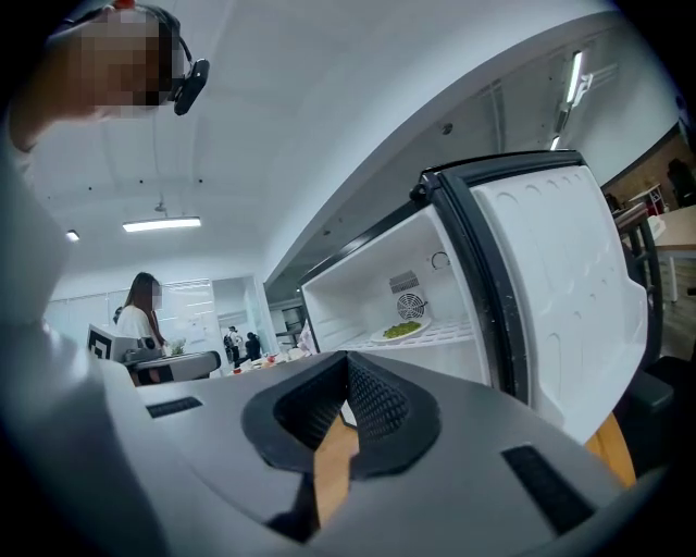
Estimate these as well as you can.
[INFO] depth gap the spot at pixel (302, 282) vs the green plate at (405, 330) (millimetres): 83
[INFO] depth gap the spot at pixel (218, 229) vs the spot at pixel (381, 263) (millimetres): 2575
[INFO] depth gap the spot at pixel (244, 210) vs the spot at pixel (335, 268) (millimetres): 2712
[INFO] 3D distance between the green plate at (405, 330) and the spot at pixel (409, 140) (millimetres): 1447
[INFO] the spot at pixel (409, 140) depth value (millimetres): 1067
